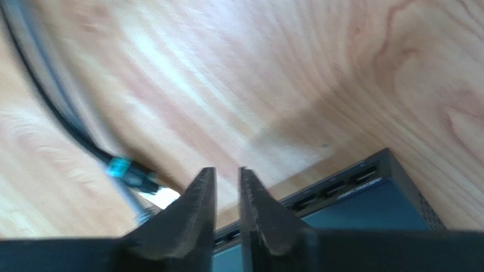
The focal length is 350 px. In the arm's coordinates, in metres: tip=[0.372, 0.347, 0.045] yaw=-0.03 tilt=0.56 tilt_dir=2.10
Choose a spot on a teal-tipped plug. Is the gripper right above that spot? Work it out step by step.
Teal-tipped plug: at (126, 170)
Spot straight below the gripper: (242, 149)
Offset right in the picture ≈ -0.066 m
Offset up in the picture ≈ -0.021 m
Picture right, in the arm's axes = (cos(yaw), sin(yaw)) = (cos(-0.03), sin(-0.03)) = (1.000, -0.030)
Picture up, in the arm's axes = (-sin(yaw), cos(yaw)) = (0.030, 1.000)
Move = offset right * picture right + offset up * picture up = -0.066 * (1.000, -0.030) + (-0.021) * (0.030, 1.000) = (-0.067, -0.019) m
Goal = tip + move = (0.372, 0.347) + (-0.067, -0.019) = (0.305, 0.328) m
Length of the move = sqrt((-0.067)^2 + (-0.019)^2) = 0.070 m
Lined up (within 0.02 m)? 0.070 >= 0.02, so no
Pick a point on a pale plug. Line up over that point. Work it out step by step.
Pale plug: at (158, 197)
Spot straight below the gripper: (242, 149)
Offset right in the picture ≈ -0.052 m
Offset up in the picture ≈ -0.040 m
Picture right, in the arm's axes = (cos(yaw), sin(yaw)) = (cos(-0.03), sin(-0.03)) = (1.000, -0.030)
Picture up, in the arm's axes = (-sin(yaw), cos(yaw)) = (0.030, 1.000)
Move = offset right * picture right + offset up * picture up = -0.052 * (1.000, -0.030) + (-0.040) * (0.030, 1.000) = (-0.053, -0.038) m
Goal = tip + move = (0.372, 0.347) + (-0.053, -0.038) = (0.319, 0.309) m
Length of the move = sqrt((-0.053)^2 + (-0.038)^2) = 0.065 m
Lined up to begin with (within 0.02 m)? 0.065 >= 0.02, so no
